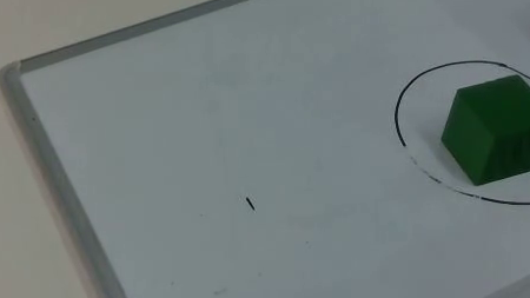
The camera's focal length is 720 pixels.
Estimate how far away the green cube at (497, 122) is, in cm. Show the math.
Physical span ≈ 6.6 cm
Edges: (487, 83), (512, 175)
Apparent span = sqrt((512 - 487)^2 + (175 - 83)^2) = 95 px
Distance from the camera = focal length * physical span / apparent span = 720 * 6.6 / 95 = 50.0 cm
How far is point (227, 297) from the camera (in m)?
0.458
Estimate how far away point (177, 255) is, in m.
0.482
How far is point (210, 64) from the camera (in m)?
0.612
